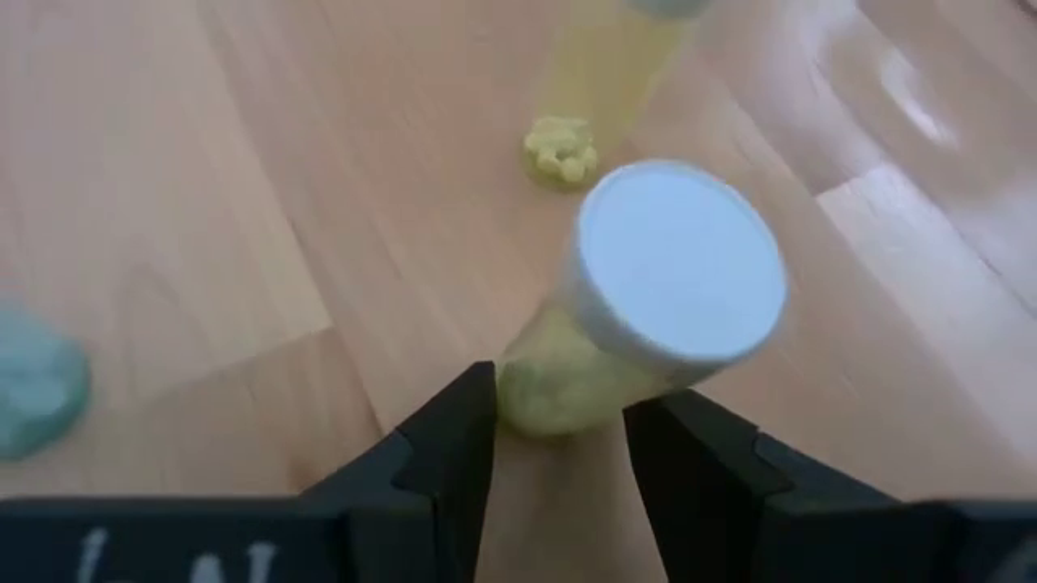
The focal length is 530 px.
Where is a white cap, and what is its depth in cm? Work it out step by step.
Location: (674, 290)
Opposite edges: (578, 225), (778, 320)
Size in pixels = √((778 - 578)² + (320 - 225)²) = 221 px
Physical size ≈ 2.4 cm
Distance = focal length · physical size / size in pixels = 530 · 2.4 / 221 = 5.8 cm
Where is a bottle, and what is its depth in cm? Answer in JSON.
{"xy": [618, 46], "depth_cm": 10.1}
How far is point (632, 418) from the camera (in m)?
0.100
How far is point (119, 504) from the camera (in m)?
0.034
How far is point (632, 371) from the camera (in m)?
0.060
